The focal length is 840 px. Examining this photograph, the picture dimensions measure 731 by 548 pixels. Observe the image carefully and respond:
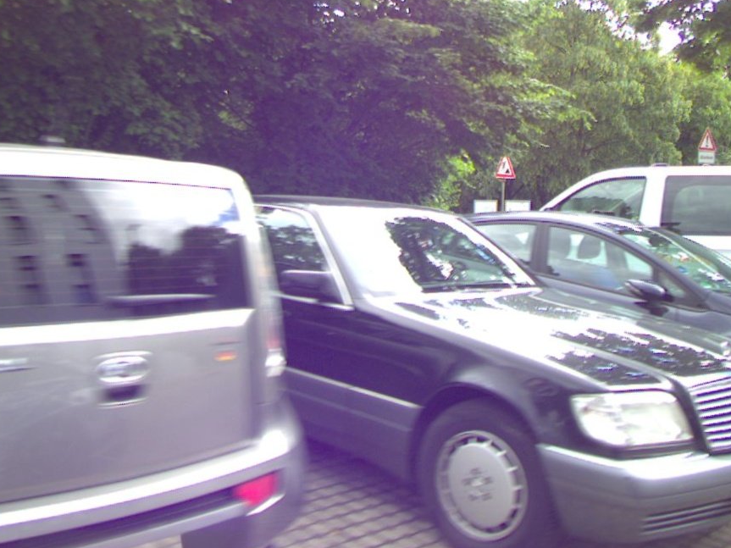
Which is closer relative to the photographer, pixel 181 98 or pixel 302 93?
pixel 181 98

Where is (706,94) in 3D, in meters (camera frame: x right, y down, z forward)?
(20.93, -10.73, 53.03)

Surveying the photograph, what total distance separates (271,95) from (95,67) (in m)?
3.54

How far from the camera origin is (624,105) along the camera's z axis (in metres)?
43.5

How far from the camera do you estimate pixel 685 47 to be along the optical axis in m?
14.2

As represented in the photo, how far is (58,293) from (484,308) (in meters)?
2.09

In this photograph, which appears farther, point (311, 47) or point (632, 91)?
point (632, 91)

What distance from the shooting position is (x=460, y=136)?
1401cm

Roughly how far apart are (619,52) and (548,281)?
4183 cm

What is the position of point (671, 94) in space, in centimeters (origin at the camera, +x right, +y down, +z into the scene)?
(1642, -937, 4632)

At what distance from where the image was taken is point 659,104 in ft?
150

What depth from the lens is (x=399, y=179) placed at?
17.9m

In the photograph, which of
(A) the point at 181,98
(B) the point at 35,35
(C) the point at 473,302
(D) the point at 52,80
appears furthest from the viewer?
(A) the point at 181,98

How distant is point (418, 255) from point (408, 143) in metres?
10.4

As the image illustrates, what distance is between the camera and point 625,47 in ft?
148

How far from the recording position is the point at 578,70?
43.8 metres

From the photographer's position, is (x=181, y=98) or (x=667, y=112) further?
(x=667, y=112)

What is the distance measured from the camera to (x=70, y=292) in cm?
271

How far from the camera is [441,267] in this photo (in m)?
5.38

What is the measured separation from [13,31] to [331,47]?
158 inches

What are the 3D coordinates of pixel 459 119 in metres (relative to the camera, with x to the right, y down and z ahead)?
(1.57, -2.53, 14.27)

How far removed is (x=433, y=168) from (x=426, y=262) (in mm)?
13028

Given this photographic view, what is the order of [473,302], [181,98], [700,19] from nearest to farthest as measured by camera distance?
1. [473,302]
2. [181,98]
3. [700,19]
